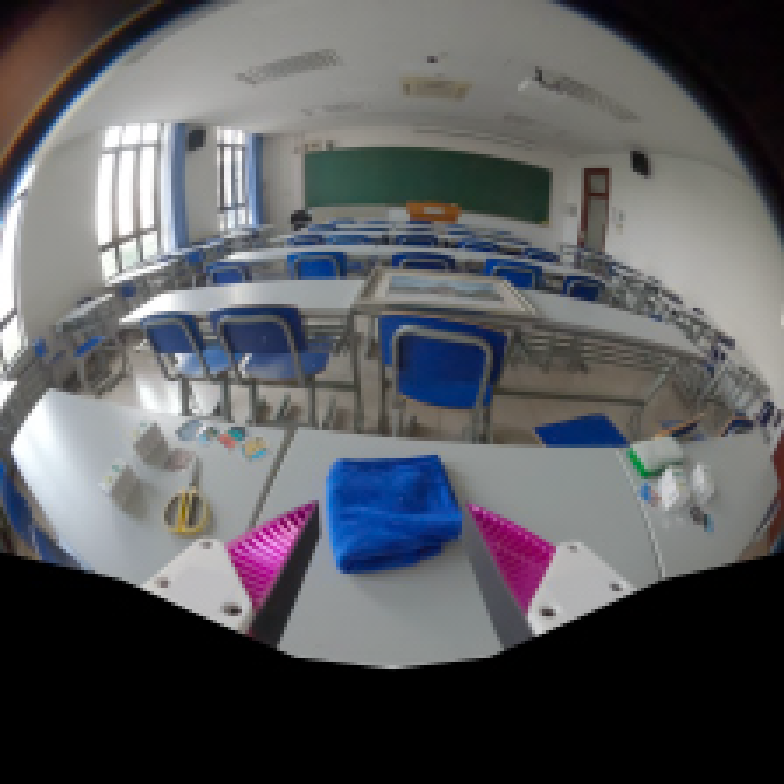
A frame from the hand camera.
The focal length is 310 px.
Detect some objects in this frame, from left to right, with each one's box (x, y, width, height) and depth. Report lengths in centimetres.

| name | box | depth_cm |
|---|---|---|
| small white box | [133, 420, 31, 38] | 42.6 |
| blue chair | [140, 312, 91, 108] | 104.1 |
| yellow scissors | [164, 455, 46, 81] | 35.1 |
| blue chair | [206, 262, 46, 25] | 170.0 |
| blue chair | [210, 304, 122, 123] | 104.6 |
| blue curtain | [245, 133, 17, 91] | 484.9 |
| blue chair | [287, 252, 59, 28] | 179.0 |
| green chalkboard | [304, 147, 249, 77] | 541.5 |
| blue towel | [326, 455, 136, 119] | 34.9 |
| blue chair | [378, 315, 130, 126] | 93.9 |
| blue chair | [392, 252, 63, 21] | 167.3 |
| blue chair | [483, 259, 59, 31] | 170.3 |
| blue chair | [536, 413, 94, 35] | 99.5 |
| blue chair | [564, 276, 42, 25] | 168.7 |

